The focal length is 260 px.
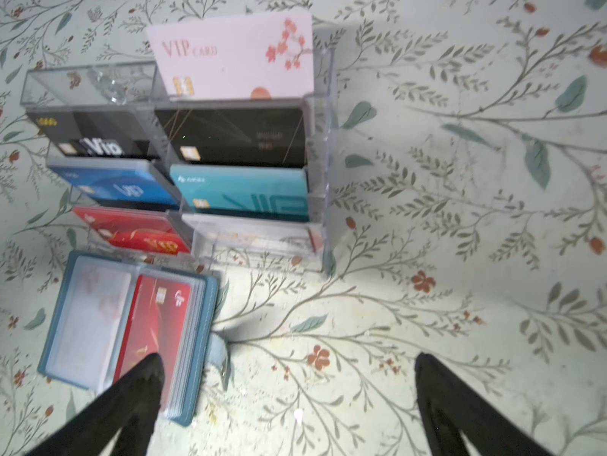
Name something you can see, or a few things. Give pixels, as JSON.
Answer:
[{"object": "clear acrylic tiered rack", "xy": [195, 158]}]

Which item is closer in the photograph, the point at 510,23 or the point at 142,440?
the point at 142,440

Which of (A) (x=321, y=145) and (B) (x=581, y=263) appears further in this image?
(B) (x=581, y=263)

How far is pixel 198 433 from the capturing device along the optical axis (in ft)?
0.633

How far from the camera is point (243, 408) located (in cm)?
19.1

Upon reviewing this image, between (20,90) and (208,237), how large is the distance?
34.3cm

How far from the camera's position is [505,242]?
183 mm

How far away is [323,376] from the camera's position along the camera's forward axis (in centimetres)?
18.6

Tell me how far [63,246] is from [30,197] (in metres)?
0.077

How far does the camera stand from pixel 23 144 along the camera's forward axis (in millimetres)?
280

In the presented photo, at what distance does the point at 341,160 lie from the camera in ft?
0.698

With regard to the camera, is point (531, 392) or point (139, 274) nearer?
point (531, 392)

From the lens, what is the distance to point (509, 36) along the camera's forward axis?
0.209m

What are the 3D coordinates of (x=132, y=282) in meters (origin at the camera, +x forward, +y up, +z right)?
(0.212, -0.044, -0.147)

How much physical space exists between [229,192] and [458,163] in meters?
0.170

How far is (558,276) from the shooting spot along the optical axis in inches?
6.88

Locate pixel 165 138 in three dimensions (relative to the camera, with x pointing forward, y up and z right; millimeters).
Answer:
(150, 51, -84)

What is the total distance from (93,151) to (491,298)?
28.8 cm
